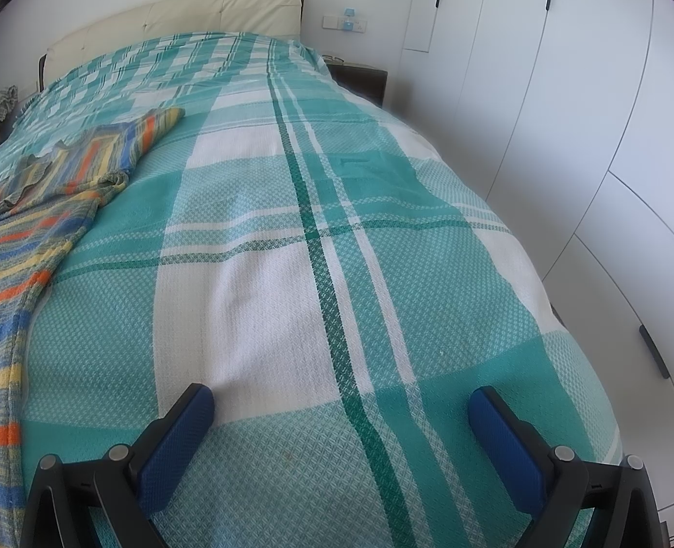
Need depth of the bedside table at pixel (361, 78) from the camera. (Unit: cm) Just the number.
128.3
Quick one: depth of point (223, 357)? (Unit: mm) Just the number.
97
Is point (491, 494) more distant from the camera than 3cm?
yep
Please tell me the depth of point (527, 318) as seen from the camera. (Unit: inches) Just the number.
4.7
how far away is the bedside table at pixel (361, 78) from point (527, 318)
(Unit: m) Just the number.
1.546
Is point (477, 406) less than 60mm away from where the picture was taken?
nope
